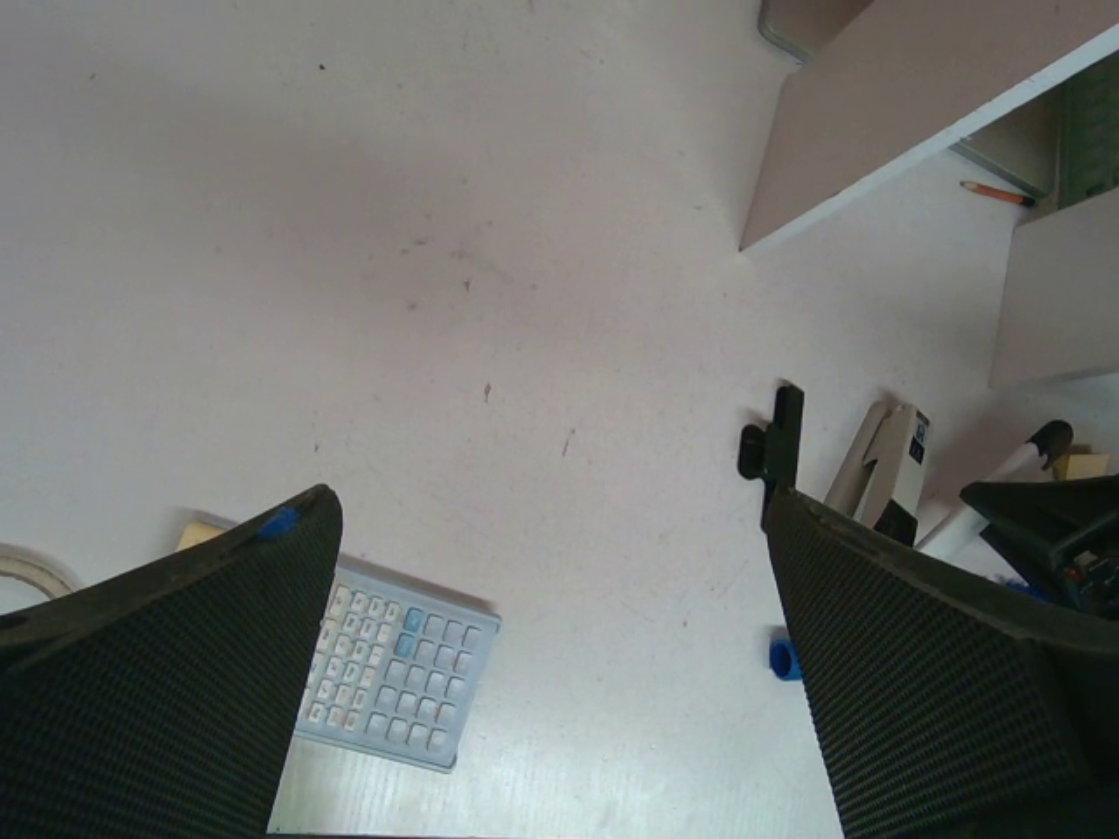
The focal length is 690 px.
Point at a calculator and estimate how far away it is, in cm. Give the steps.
Pixel: (403, 654)
Endpoints: (373, 755), (419, 591)
Span in the image = √((419 - 373)² + (755 - 591)²) = 170 px
Physical span ≈ 8.1 cm
Distance = focal length × physical span / span in the image = 690 × 8.1 / 170 = 32.9 cm
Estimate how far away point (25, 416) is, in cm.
31.2
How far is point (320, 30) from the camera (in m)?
0.385
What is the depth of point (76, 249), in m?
0.328
